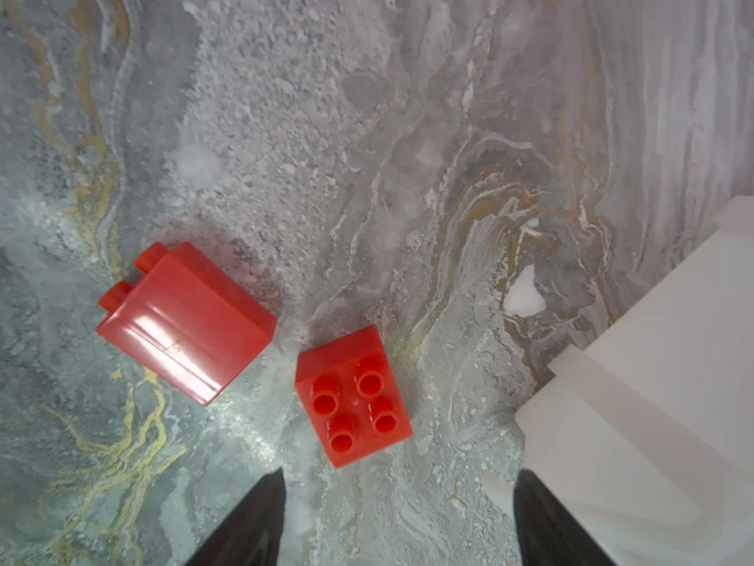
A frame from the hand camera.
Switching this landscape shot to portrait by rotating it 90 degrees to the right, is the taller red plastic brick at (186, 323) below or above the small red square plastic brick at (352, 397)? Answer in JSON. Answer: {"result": "above"}
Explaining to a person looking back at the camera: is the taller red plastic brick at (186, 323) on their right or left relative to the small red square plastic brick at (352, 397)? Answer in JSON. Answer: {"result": "right"}
